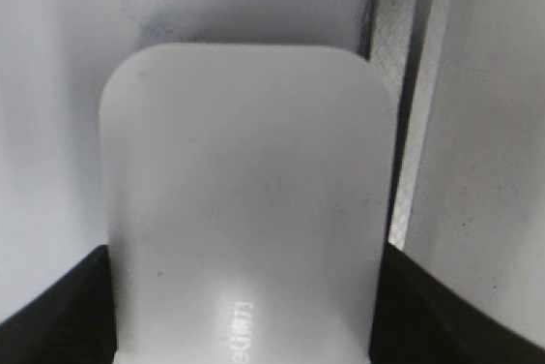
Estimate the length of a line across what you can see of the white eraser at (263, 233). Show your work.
True size ~ 6.0 cm
Edge pixels: (109, 233), (384, 233)
Size in pixels = 384 - 109 = 275 px
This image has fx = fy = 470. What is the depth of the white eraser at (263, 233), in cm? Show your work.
Depth = focal length * true size / size in pixels = 470 * 6.0 / 275 = 10.3 cm
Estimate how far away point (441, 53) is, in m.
0.137
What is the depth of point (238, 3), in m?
0.129
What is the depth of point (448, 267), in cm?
16.5
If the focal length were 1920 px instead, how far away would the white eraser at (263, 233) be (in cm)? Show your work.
Depth = focal length * true size / size in pixels = 1920 * 6.0 / 275 = 41.9 cm
